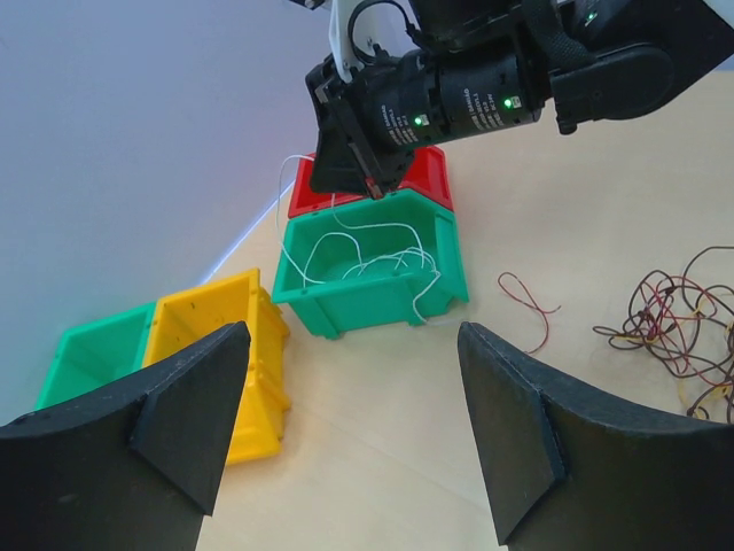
Prompt: Which is closer: point [396, 488], point [429, 315]?
Response: Point [396, 488]

Prompt: Tell me if point [137, 188] is nearer to the camera than 68 centimetres.
Response: Yep

Prompt: Need depth of point [690, 118] from the camera. [cm]
Response: ~50.8 centimetres

Prompt: distance point [137, 188] and point [186, 467]
[cm]
Response: ~49.7 centimetres

Prompt: From the camera, how far is point [312, 25]? [cm]
Response: ~65.0 centimetres

Prompt: I need to know which of point [186, 467] and point [392, 173] is farther from the camera.
Response: Point [392, 173]

